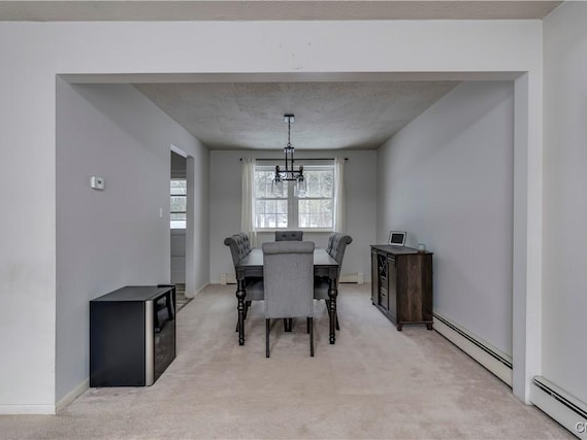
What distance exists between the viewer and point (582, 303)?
1.77 m

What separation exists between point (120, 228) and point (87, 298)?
0.65m

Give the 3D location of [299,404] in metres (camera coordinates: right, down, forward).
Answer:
(0.04, 1.16, 2.09)

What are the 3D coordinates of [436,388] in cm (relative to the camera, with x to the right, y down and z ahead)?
(98, 116, 229)

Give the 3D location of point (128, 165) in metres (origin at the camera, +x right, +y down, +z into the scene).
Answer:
(-1.43, -0.47, 2.85)

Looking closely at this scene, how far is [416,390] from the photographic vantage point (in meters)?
2.28

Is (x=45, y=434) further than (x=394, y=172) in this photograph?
No

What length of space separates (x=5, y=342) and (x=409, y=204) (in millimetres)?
4164

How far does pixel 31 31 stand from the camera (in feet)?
6.54

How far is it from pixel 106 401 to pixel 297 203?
14.5ft

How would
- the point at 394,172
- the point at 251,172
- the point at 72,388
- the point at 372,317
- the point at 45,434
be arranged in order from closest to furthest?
the point at 45,434 < the point at 72,388 < the point at 372,317 < the point at 394,172 < the point at 251,172

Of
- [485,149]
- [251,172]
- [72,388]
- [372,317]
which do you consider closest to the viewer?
[72,388]

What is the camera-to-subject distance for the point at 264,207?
6099mm

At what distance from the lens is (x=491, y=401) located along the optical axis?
2.13 meters

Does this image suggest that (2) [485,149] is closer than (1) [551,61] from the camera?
No

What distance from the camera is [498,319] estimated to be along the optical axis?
2.51 m

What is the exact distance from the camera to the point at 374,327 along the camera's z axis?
143 inches

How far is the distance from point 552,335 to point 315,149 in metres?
4.54

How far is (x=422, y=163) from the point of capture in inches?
155

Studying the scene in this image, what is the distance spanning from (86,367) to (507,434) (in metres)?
2.63

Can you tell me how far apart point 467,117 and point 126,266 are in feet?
10.6

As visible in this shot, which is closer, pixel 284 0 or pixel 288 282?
pixel 284 0

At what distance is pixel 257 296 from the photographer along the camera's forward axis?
10.6 ft
